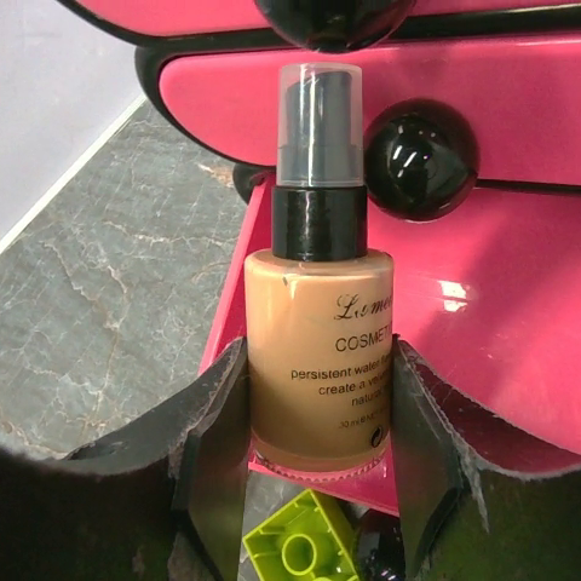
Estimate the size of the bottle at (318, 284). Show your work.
Actual size ≈ 9.4 cm
Edges: (318, 63), (318, 479)
Apparent size = 479 - 63 = 416 px
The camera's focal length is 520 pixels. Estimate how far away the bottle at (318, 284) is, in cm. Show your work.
Depth = focal length * actual size / apparent size = 520 * 9.4 / 416 = 11.8 cm
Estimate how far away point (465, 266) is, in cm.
20.3
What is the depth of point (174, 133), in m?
0.32
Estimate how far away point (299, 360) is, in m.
0.12
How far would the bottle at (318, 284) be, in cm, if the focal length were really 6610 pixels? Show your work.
Depth = focal length * actual size / apparent size = 6610 * 9.4 / 416 = 149.4 cm
